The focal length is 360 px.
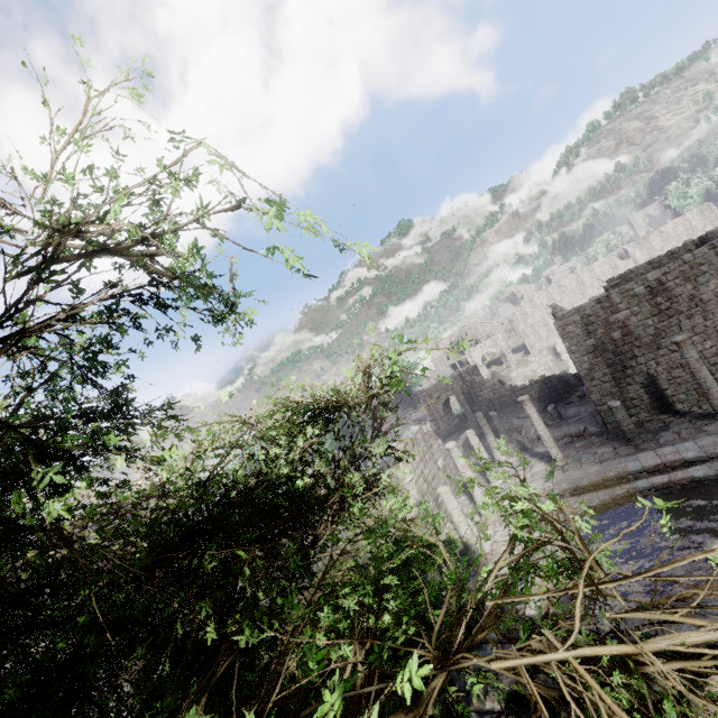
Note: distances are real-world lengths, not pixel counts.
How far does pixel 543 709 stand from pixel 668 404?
23.5m

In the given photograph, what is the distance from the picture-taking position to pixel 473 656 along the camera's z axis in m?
1.27

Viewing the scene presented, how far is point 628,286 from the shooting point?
1855 cm

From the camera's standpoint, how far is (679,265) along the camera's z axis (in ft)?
57.7

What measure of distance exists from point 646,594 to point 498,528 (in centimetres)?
642

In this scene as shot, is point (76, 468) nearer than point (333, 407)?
Yes

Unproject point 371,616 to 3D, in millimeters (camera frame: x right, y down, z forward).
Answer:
(76, 1523, 2123)

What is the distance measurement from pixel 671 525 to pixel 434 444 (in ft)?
38.4

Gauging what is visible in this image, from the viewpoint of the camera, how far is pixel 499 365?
7162 cm

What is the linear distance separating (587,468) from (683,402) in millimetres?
7005

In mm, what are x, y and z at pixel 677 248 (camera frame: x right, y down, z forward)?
(21899, -7609, 24719)

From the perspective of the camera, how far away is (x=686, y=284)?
1759cm

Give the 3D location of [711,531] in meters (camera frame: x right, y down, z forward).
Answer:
(10.64, 5.19, 10.83)

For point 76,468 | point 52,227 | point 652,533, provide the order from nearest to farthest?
1. point 52,227
2. point 76,468
3. point 652,533

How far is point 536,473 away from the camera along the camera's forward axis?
62.6ft

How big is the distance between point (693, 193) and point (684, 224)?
61.4ft

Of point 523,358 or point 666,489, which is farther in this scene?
point 523,358

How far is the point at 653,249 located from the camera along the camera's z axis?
55.0m

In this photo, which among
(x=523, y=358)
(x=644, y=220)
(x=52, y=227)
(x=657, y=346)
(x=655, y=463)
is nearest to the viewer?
(x=52, y=227)

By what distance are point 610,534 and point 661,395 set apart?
991cm

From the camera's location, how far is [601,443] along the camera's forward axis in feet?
61.5

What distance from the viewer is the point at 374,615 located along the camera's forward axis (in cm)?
206

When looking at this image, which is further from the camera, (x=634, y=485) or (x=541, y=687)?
(x=634, y=485)
